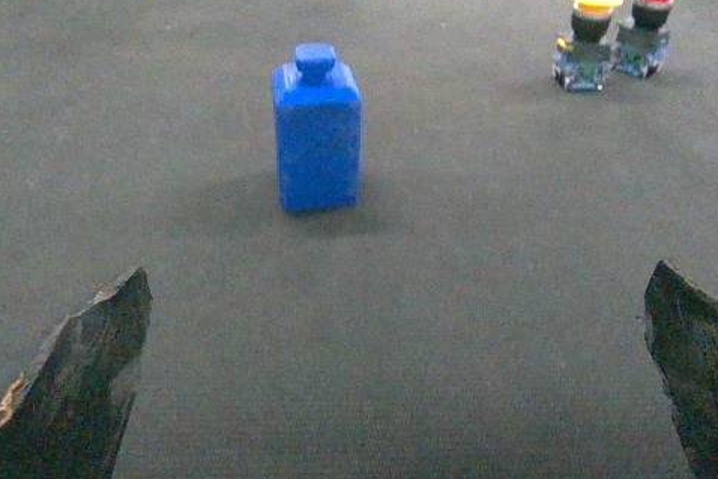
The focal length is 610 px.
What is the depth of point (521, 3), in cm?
72.4
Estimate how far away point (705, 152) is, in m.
0.424
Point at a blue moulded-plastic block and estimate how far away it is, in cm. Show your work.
Location: (317, 95)
Edge pixels: (314, 43), (323, 208)
Apparent span = √((323 - 314)² + (208 - 43)²) = 165 px
Physical span ≈ 9.6 cm
Depth = focal length × physical span / apparent span = 610 × 9.6 / 165 = 35.5 cm
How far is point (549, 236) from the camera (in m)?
0.345
